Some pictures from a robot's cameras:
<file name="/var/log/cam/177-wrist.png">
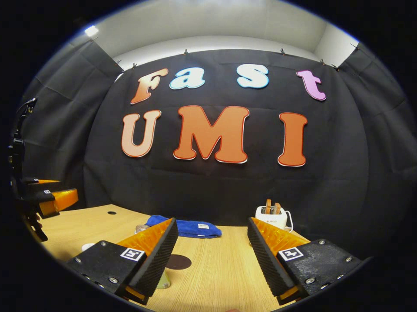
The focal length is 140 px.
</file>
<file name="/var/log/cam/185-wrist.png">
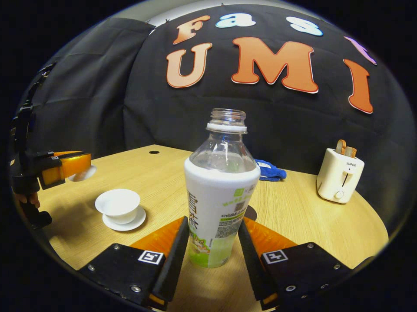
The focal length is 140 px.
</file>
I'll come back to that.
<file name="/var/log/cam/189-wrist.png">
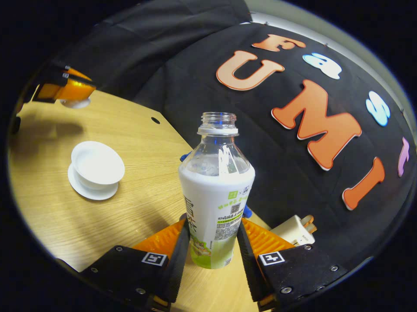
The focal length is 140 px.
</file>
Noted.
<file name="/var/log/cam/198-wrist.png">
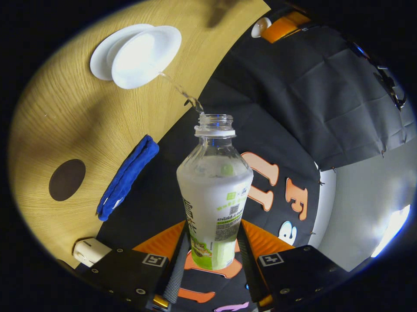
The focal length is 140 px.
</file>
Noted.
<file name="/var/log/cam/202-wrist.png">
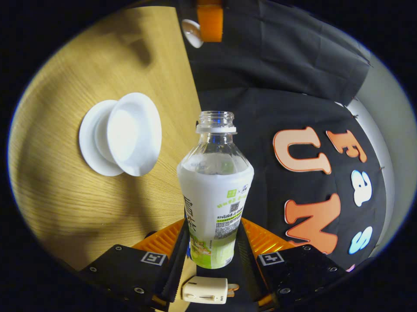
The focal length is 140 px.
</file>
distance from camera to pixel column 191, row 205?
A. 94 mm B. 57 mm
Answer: A. 94 mm
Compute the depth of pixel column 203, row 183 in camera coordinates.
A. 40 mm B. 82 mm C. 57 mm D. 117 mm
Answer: B. 82 mm
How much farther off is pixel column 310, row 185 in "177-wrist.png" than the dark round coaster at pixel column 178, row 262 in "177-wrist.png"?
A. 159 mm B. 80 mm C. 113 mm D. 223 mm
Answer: D. 223 mm
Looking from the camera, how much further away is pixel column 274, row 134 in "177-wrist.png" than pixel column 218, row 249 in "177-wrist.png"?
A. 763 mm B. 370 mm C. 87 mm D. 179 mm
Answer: D. 179 mm
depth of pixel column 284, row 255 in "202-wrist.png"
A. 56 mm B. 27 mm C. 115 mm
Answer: A. 56 mm
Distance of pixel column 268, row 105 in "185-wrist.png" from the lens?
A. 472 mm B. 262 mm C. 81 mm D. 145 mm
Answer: A. 472 mm
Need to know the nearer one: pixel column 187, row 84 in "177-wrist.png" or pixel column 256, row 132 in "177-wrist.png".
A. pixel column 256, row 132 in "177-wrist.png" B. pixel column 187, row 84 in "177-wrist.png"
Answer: A. pixel column 256, row 132 in "177-wrist.png"
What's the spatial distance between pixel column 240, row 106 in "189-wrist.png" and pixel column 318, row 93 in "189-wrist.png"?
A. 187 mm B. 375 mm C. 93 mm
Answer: B. 375 mm
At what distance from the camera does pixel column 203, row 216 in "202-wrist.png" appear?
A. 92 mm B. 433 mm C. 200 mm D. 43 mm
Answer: A. 92 mm
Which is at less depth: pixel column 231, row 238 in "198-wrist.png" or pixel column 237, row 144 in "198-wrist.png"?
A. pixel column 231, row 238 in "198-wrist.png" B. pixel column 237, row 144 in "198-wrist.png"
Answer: A. pixel column 231, row 238 in "198-wrist.png"
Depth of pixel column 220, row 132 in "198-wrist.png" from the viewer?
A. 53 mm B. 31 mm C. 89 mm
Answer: C. 89 mm
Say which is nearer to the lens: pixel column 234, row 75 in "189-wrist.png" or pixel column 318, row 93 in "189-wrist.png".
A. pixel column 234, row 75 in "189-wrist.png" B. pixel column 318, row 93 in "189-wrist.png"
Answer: B. pixel column 318, row 93 in "189-wrist.png"
